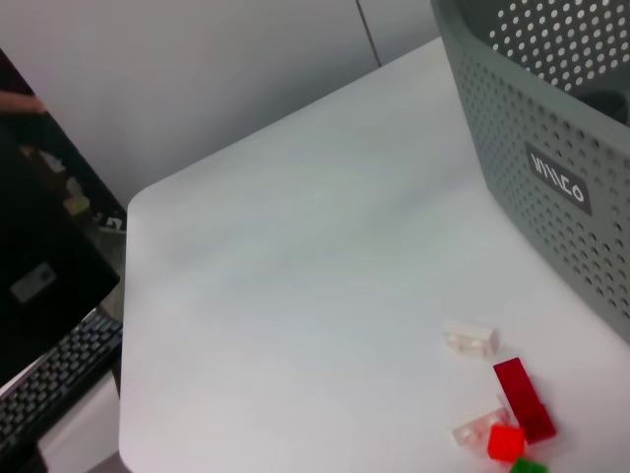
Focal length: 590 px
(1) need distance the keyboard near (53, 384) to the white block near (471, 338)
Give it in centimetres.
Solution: 63.6 cm.
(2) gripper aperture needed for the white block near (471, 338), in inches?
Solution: 0.7 in.
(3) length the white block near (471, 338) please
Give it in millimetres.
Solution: 34 mm.
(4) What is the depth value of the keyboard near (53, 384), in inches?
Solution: 31.4 in.
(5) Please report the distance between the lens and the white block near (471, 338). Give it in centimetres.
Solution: 36.3 cm.
